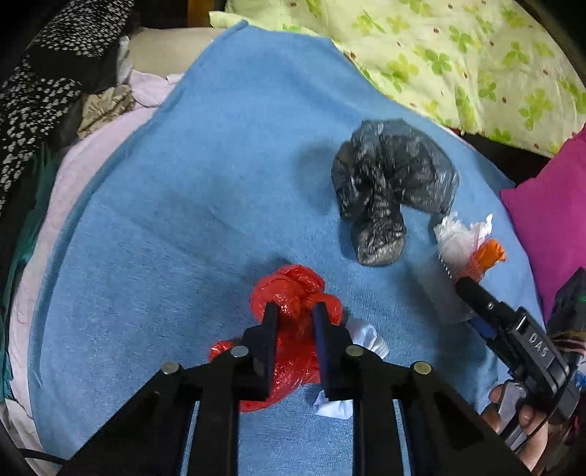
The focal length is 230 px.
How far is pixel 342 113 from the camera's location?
288 mm

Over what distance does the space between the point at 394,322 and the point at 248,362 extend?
0.15m

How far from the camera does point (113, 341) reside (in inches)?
4.99

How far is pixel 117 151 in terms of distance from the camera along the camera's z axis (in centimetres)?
19.4

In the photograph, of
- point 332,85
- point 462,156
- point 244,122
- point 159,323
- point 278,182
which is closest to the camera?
point 159,323

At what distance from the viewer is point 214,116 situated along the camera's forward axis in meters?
0.24

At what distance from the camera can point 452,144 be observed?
388 mm

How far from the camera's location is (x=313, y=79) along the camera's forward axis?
0.933 feet

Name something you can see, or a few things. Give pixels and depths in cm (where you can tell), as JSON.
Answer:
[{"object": "magenta pillow", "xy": [553, 216]}, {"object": "crumpled black plastic bag", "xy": [392, 187], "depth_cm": 16.9}, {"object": "blue blanket", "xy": [205, 190], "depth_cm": 19.6}, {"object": "green clover-print quilt", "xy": [458, 55]}, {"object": "red plastic bag", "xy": [293, 293], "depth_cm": 13.2}]

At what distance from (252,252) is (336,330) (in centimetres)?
10.5

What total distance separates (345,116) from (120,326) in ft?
1.23

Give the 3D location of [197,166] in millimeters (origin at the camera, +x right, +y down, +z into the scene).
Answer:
(-98, -89, 207)

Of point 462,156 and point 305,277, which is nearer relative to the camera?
point 305,277

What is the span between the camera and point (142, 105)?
0.26 m

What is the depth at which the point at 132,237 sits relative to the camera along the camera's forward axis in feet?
0.53

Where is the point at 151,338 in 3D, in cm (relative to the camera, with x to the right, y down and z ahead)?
(-10.6, 6.5, 13.6)

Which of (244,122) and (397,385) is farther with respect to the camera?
(244,122)

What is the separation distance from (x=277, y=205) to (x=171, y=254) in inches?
4.07
